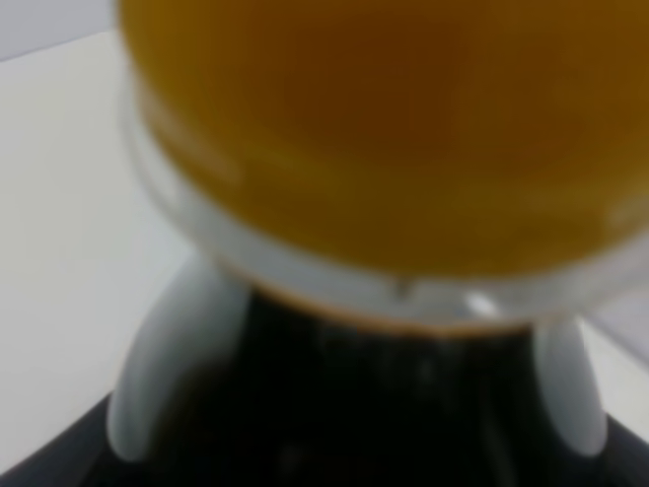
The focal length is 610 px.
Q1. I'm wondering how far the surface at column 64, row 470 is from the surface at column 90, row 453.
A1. 0.4 inches.

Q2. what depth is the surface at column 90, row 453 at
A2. 4.0 inches.

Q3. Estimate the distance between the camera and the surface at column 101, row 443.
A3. 4.2 inches.

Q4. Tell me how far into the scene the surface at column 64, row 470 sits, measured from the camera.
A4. 3.6 inches.

